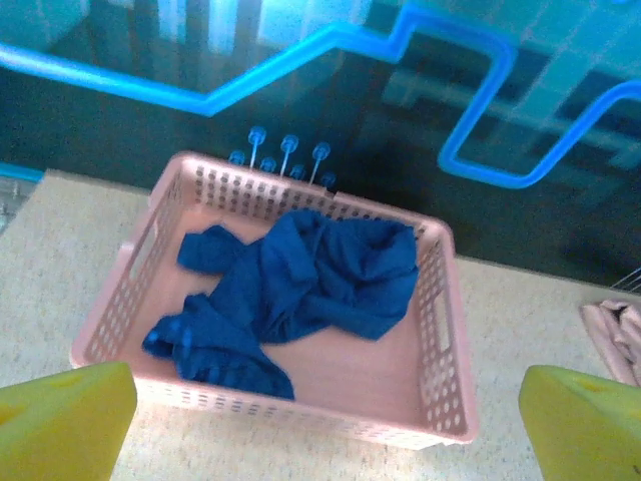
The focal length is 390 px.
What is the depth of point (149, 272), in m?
0.405
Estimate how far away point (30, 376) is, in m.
0.340
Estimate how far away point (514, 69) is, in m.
0.363
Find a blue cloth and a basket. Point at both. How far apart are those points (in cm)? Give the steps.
Blue cloth: pixel (328, 280), depth ≈ 42.9 cm
Basket: pixel (399, 390), depth ≈ 42.5 cm
Offset in the image plane ≈ 14.3 cm
Depth offset = 42.9 - 42.5 = 0.4 cm
Total distance = √(offset in the image plane² + depth offset²) = √(14.3² + 0.4²) = 14.3 cm
